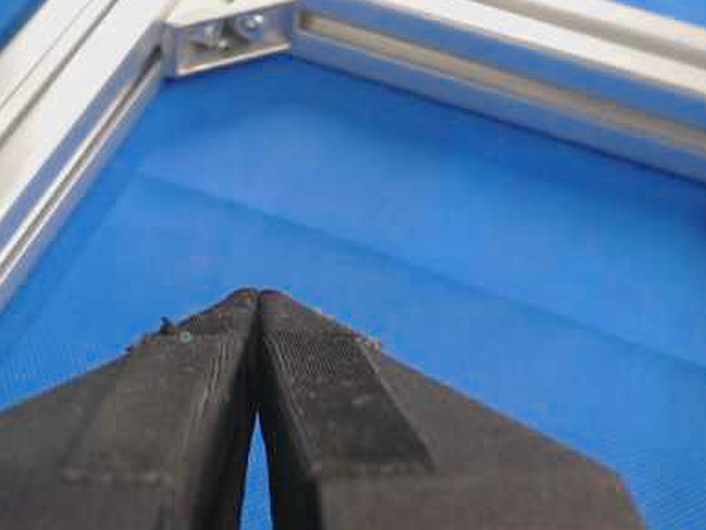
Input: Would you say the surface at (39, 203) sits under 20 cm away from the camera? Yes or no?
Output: no
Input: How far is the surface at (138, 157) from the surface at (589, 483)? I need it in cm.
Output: Straight line: 24.3 cm.
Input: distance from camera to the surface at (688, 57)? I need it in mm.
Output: Estimated at 306 mm.
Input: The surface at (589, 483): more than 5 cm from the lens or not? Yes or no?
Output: yes
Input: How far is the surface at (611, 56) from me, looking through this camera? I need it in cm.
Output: Its depth is about 30.3 cm.
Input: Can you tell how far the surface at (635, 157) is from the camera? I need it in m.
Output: Somewhere near 0.321 m.
